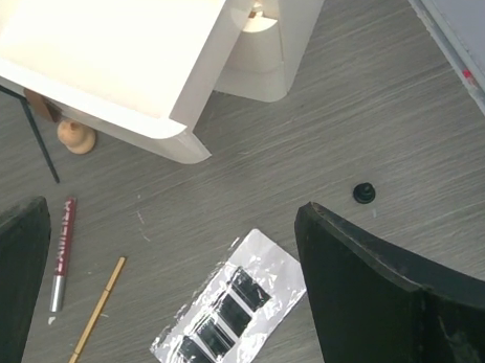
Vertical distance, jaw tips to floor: 34.6 centimetres.
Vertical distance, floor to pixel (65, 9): 16.1 centimetres.
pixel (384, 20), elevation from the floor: 0.0 centimetres.
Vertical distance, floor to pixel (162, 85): 16.3 centimetres.
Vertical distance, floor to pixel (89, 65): 16.1 centimetres.
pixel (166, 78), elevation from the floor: 16.3 centimetres.
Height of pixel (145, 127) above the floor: 21.9 centimetres.
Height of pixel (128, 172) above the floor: 0.0 centimetres.
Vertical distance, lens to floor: 48.8 centimetres.
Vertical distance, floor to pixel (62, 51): 16.1 centimetres.
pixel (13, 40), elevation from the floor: 16.1 centimetres.
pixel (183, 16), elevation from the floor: 16.3 centimetres.
